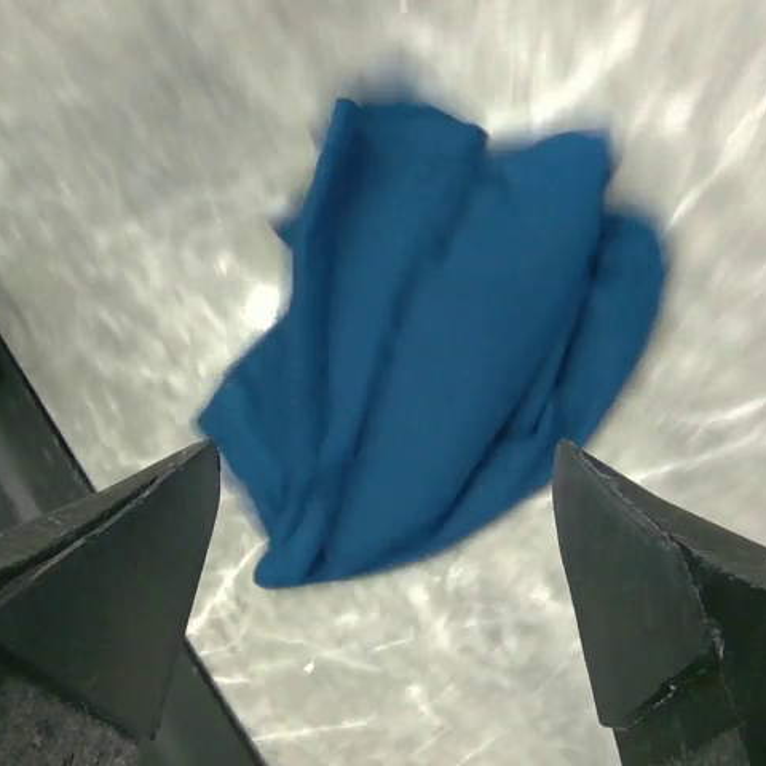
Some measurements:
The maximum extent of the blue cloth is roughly 32cm.
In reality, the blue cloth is 22cm wide.
